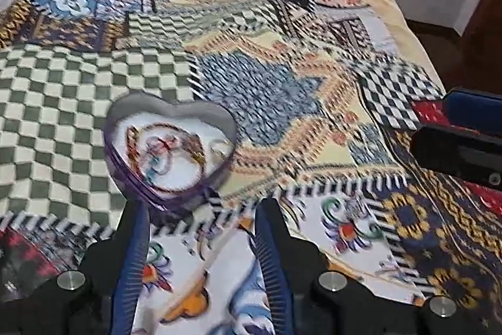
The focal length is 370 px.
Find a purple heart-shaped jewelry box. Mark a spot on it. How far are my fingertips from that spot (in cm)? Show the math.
Where the fingertips would meet: pixel (203, 214), depth ≈ 13.1 cm
Purple heart-shaped jewelry box: pixel (164, 206), depth ≈ 23.9 cm
Forward = object depth − fingertip depth = 23.9 − 13.1 = 10.8 cm
Right of the fingertips ≈ -2.6 cm
Down from the fingertips ≈ 2.4 cm
Total distance = √(forward² + right² + down²) = √(10.8² + (-2.6)² + 2.4²) = 11.4 cm
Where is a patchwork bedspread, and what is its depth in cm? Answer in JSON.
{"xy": [103, 3], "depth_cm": 50.7}
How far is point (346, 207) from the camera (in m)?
0.25
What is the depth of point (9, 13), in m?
0.40
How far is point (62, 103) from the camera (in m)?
0.30
